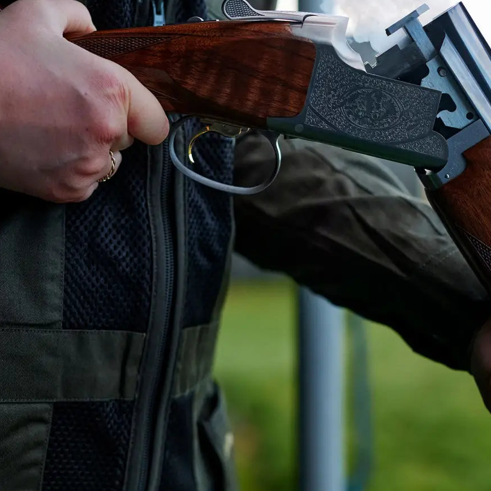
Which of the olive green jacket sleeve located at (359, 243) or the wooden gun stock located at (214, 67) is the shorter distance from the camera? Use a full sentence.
In this photo, of the olive green jacket sleeve located at (359, 243) and the wooden gun stock located at (214, 67), the one closer to the camera is the wooden gun stock.
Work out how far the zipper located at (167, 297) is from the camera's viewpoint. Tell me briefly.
The zipper located at (167, 297) sits 0.620 meters from the camera.
